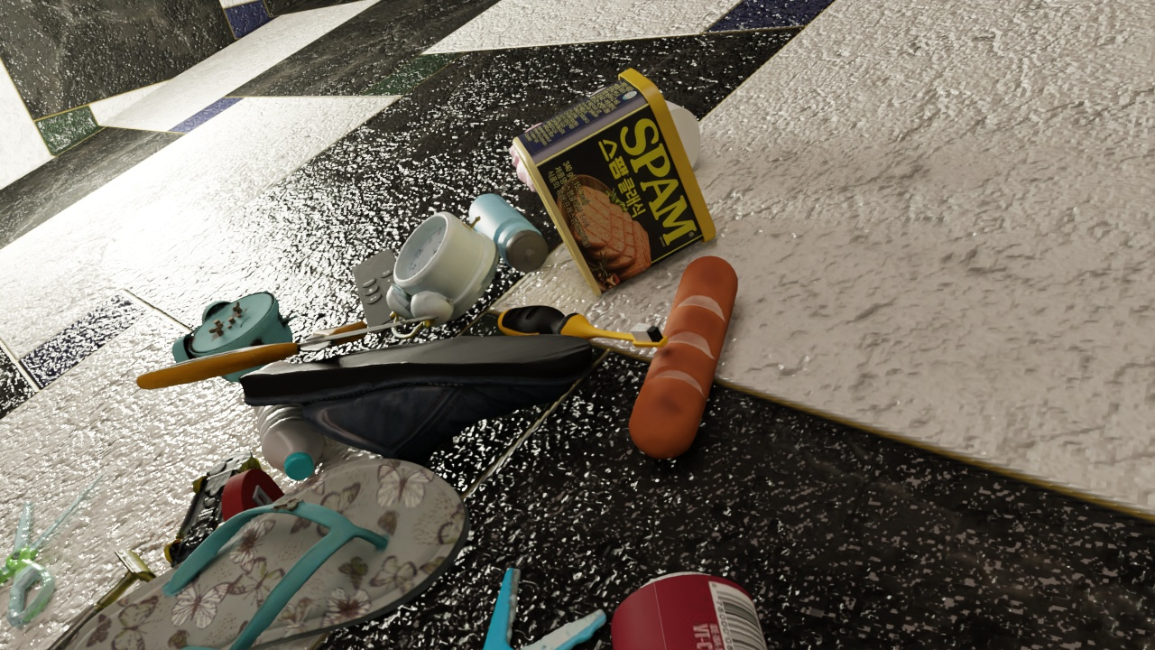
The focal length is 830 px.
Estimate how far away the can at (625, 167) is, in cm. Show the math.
Edge pixels: (570, 107), (662, 260)
Real span across the line of sight ~ 13.5 cm
Span in the image = sqrt((662 - 570)**2 + (260 - 107)**2) = 179 px
Distance from the camera = focal length * real span / span in the image = 830 * 13.5 / 179 = 62.6 cm
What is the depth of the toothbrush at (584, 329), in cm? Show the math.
Edge pixels: (498, 317), (662, 333)
Real span across the line of sight ~ 11.3 cm
Span in the image = sqrt((662 - 498)**2 + (333 - 317)**2) = 165 px
Distance from the camera = focal length * real span / span in the image = 830 * 11.3 / 165 = 56.8 cm
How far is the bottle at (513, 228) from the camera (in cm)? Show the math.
Edge pixels: (474, 200), (542, 265)
Real span across the line of sight ~ 8.4 cm
Span in the image = sqrt((542 - 474)**2 + (265 - 200)**2) = 94 px
Distance from the camera = focal length * real span / span in the image = 830 * 8.4 / 94 = 74.2 cm
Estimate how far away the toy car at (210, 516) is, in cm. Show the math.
Edge pixels: (250, 451), (169, 563)
Real span across the line of sight ~ 9.7 cm
Span in the image = sqrt((250 - 169)**2 + (563 - 451)**2) = 138 px
Distance from the camera = focal length * real span / span in the image = 830 * 9.7 / 138 = 58.3 cm
